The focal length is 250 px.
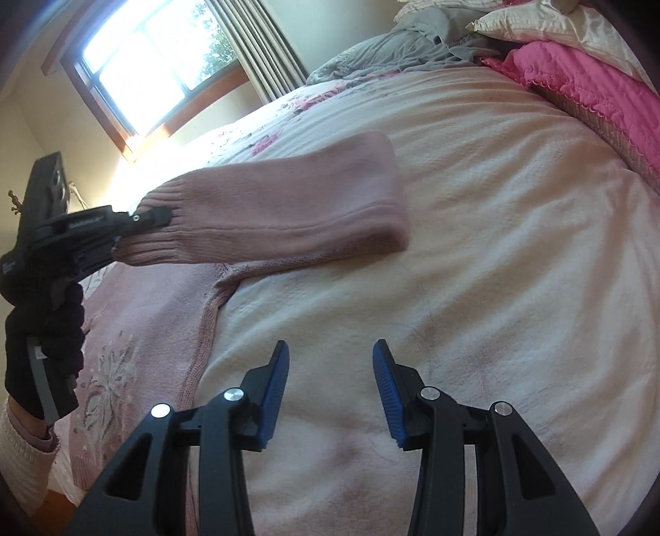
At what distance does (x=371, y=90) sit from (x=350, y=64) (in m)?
0.56

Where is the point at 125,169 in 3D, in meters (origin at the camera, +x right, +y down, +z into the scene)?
(-1.898, -1.031, 1.598)

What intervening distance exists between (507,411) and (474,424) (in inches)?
0.50

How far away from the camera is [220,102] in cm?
138.7

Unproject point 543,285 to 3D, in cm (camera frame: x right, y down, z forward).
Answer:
(13.4, 0.3, 11.8)

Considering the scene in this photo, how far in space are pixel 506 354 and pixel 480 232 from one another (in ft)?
0.29

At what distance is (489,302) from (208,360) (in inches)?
8.72

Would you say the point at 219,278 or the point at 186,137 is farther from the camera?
the point at 186,137

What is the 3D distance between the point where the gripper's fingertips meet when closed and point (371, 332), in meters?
0.04

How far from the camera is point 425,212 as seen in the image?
0.616ft

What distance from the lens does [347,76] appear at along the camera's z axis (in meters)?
0.67

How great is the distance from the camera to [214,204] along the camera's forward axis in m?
0.20

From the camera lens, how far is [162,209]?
180mm

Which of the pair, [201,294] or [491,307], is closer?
[491,307]

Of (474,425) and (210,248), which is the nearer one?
(474,425)

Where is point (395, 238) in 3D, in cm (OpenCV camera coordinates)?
(4.5, -3.0, 17.1)

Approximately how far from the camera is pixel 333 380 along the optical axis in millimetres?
150

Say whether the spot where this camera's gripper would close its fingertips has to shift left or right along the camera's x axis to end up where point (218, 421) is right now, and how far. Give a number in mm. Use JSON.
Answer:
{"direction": "left", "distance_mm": 34}

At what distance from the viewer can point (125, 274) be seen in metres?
0.42

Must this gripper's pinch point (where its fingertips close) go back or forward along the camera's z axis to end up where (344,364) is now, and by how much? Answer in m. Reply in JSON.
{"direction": "forward", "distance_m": 0.024}

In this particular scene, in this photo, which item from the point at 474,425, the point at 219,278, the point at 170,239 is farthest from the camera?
the point at 219,278

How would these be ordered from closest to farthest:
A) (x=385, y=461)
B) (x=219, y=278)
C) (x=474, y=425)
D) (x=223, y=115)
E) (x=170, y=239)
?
(x=474, y=425) → (x=385, y=461) → (x=170, y=239) → (x=219, y=278) → (x=223, y=115)

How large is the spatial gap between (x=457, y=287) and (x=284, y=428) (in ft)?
0.47

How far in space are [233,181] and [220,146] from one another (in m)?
0.84

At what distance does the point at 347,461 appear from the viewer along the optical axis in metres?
0.12

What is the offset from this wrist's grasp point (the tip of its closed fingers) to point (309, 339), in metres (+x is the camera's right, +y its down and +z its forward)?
(-0.015, 0.003, 0.041)

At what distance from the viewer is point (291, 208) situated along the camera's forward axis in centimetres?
20.4
